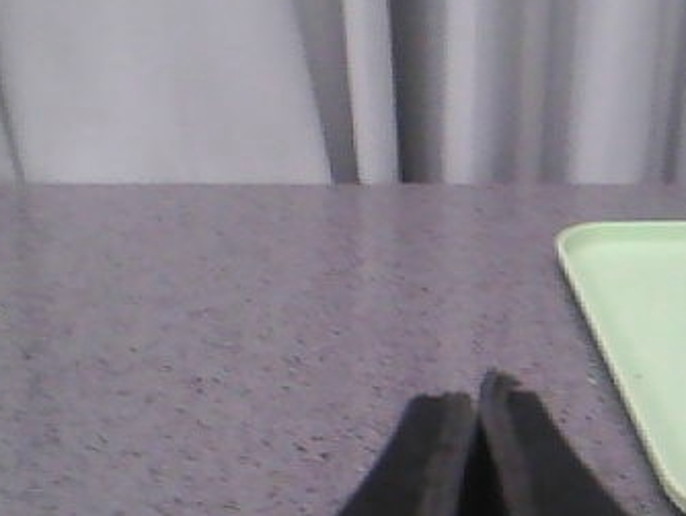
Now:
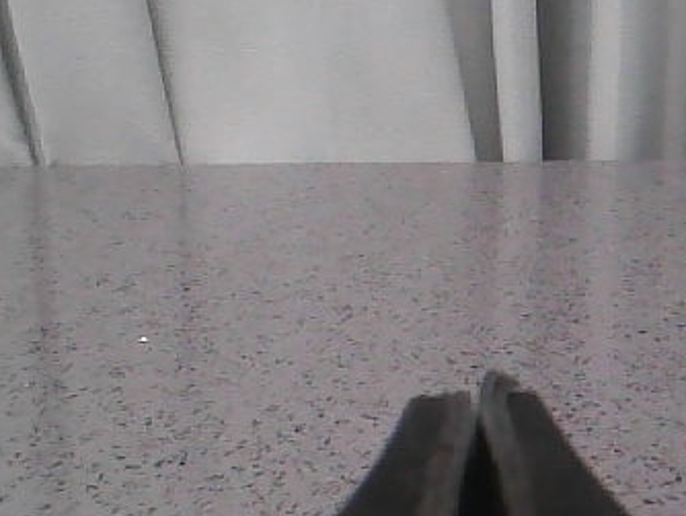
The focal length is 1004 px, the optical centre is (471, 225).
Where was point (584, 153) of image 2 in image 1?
[439, 173]
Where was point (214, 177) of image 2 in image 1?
[54, 199]
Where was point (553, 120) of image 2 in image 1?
[410, 137]
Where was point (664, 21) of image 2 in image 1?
[519, 44]
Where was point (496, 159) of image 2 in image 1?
[351, 181]
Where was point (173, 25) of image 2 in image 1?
[6, 36]
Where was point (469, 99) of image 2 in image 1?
[325, 117]
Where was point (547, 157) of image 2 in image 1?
[403, 178]
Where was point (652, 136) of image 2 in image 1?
[506, 155]
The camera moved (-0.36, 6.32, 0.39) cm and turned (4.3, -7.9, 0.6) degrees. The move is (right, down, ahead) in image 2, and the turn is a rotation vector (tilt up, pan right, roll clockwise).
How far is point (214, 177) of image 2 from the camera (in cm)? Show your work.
Same point in image 1: (54, 199)
Lens distortion: small
Without the rotation = (54, 199) rotated by (-4.3, 7.9, -0.6) degrees = (208, 277)
Shift in y = 277 - 177 = 100 px
Pixels from centre = 277 - 225 = 52 px
Depth = (focal length * move down - pixels from centre * move ahead) / shift = (1004 * 6.32 - 52 * 0.39) / 100 = (6345.28 - 20.28) / 100 = 6325 / 100 = 63.2 cm
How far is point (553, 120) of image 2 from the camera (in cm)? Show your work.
Same point in image 1: (410, 137)
Lens distortion: small
Without the rotation = (410, 137) rotated by (-4.3, 7.9, -0.6) degrees = (548, 213)
Shift in y = 213 - 120 = 93 px
Pixels from centre = 213 - 225 = -12 px
Depth = (focal length * move down - pixels from centre * move ahead) / shift = (1004 * 6.32 - (-12) * 0.39) / 93 = (6345.28 - (-4.68)) / 93 = 6349.96 / 93 = 68.3 cm
